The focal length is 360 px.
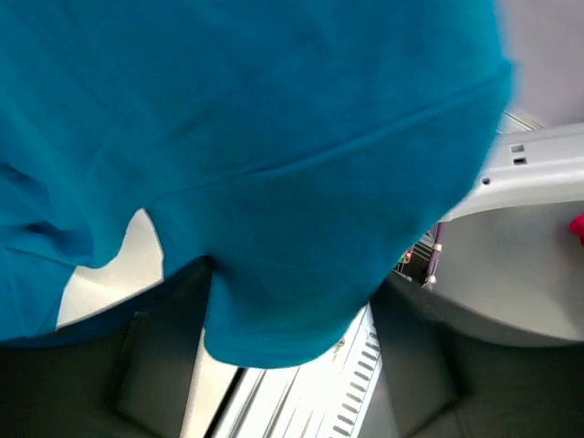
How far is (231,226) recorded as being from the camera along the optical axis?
129 millimetres

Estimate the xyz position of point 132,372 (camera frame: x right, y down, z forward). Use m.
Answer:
(-0.035, 0.033, 0.077)

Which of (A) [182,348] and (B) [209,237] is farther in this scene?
(B) [209,237]

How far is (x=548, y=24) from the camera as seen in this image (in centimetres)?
49.2

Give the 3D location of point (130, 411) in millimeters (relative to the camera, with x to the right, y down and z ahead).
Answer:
(-35, 41, 76)

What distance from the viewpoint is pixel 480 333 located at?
0.07 m

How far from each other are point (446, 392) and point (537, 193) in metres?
0.24

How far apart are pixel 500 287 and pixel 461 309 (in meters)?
0.42

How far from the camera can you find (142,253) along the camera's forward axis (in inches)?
14.50

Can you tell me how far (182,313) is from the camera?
11.2 cm

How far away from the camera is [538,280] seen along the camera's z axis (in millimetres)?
461

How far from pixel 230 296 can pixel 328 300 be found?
0.04m

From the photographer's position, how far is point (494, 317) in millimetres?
430

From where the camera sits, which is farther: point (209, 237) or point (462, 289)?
point (462, 289)

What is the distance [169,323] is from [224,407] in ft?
0.92

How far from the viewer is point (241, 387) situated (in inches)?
13.50

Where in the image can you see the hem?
(274, 309)

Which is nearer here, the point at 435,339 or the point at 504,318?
the point at 435,339
